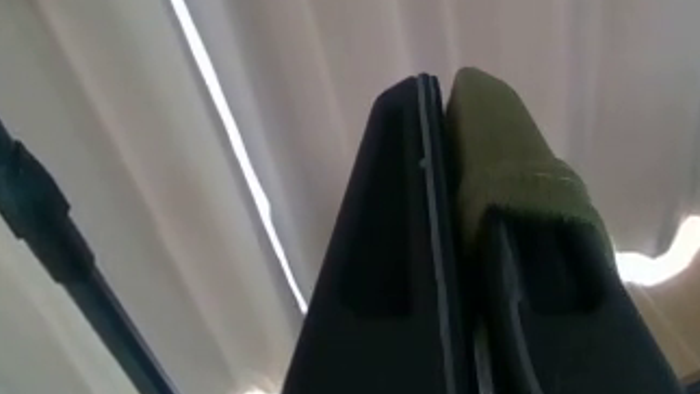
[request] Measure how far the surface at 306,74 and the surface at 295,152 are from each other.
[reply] 99 mm
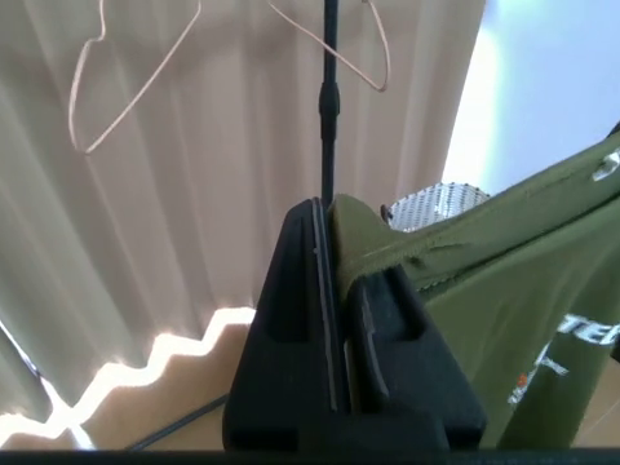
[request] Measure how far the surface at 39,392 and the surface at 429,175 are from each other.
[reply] 1335 mm
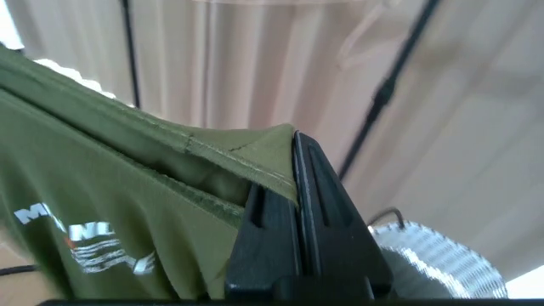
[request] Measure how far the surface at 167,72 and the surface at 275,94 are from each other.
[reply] 465 mm
